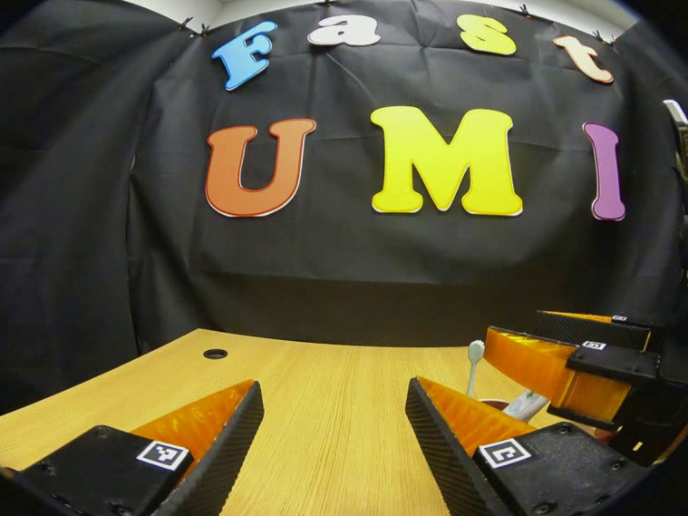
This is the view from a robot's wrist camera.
What depth would a depth sensor at the camera report for the spot at x=305, y=113? Answer: 62.3 centimeters
how far the spot at x=493, y=250 from the spot at x=96, y=228 Answer: 90.8 centimeters
How far off is the spot at x=497, y=186 from whoever took this picture? Answer: 55.8 centimeters
